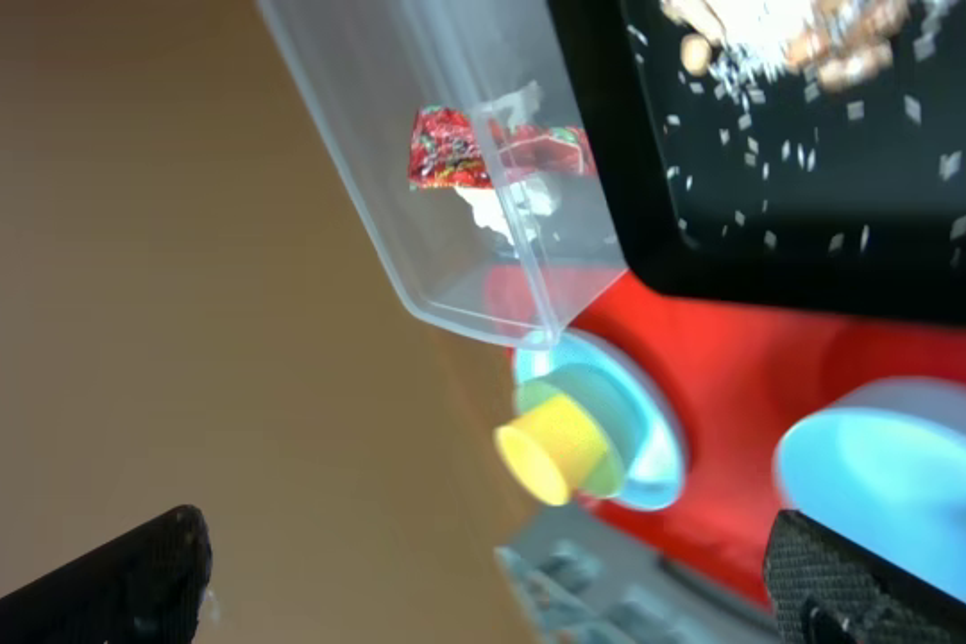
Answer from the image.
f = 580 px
The light blue plate near 653,485 lies roughly 17.1 inches from the fingertips.
The yellow cup lies roughly 13.8 inches from the fingertips.
